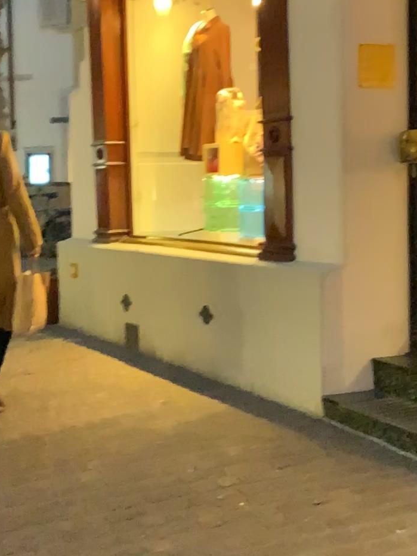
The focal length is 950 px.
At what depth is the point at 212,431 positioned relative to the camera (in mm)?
4349

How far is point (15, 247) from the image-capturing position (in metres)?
4.74

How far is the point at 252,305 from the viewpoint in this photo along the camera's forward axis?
16.4 ft

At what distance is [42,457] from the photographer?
158 inches

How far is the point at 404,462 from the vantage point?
12.4ft

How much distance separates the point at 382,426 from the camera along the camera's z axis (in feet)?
13.6

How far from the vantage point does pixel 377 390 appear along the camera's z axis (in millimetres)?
4381

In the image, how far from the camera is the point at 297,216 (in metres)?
4.85

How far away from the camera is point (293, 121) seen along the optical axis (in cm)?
483
